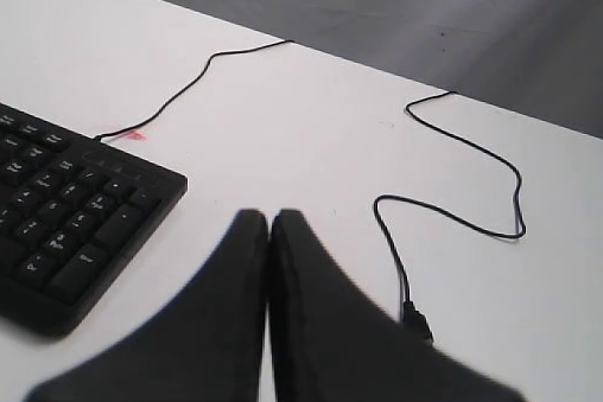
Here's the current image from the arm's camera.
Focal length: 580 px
Question: How far apart are the jaw tips and the keyboard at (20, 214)?
Answer: Around 26 cm.

